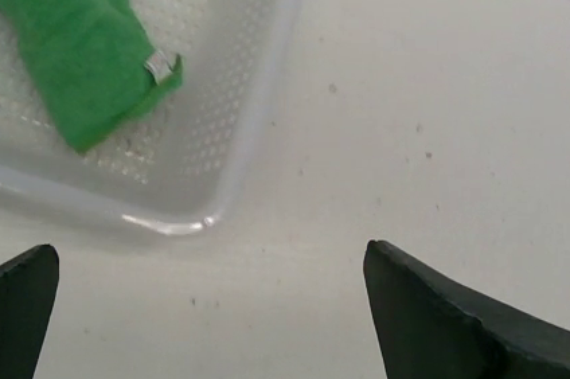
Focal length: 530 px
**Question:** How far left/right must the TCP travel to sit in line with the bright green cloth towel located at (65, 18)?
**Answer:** My estimate is 102 mm left.

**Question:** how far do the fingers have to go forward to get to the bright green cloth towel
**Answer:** The bright green cloth towel: 210 mm.

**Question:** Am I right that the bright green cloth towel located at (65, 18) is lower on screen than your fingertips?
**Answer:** No.

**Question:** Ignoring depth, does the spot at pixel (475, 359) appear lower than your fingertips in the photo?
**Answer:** Yes.

